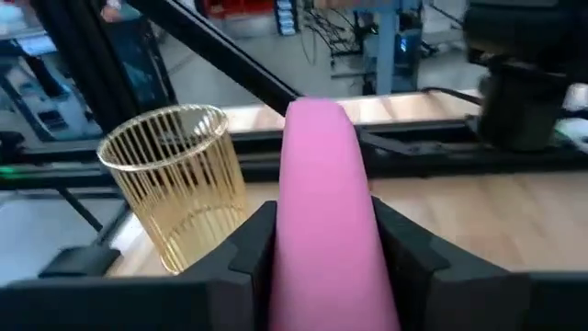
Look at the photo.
Between the surface at (x=254, y=294) and the surface at (x=528, y=85), which is further from where the shot was taken?
The surface at (x=528, y=85).

which one closer to camera, the surface at (x=204, y=28) or the surface at (x=391, y=62)?
The surface at (x=204, y=28).

I'm wondering how far the surface at (x=34, y=172) is from the surface at (x=391, y=62). (in centimeters)
About 180.0 centimeters.

please estimate depth for the surface at (x=34, y=172)
(in centimeters)
About 35.6 centimeters.

Can you estimate how far the surface at (x=528, y=85) is from the surface at (x=204, y=28) in centimeters?
About 25.0 centimeters.

So how far is the surface at (x=334, y=288) from the surface at (x=135, y=232) in centimeters?
About 24.9 centimeters.

